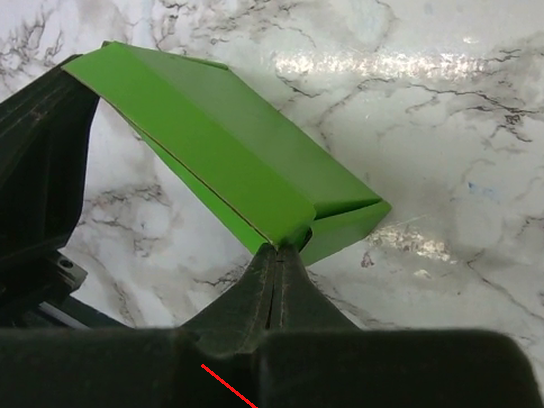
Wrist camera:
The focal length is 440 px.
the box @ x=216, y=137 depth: 16 cm
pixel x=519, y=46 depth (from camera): 17 cm
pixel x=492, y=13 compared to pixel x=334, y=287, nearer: pixel x=492, y=13
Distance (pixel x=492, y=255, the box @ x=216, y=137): 13 cm
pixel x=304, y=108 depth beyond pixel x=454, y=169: 4 cm
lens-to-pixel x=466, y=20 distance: 18 cm
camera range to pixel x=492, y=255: 19 cm
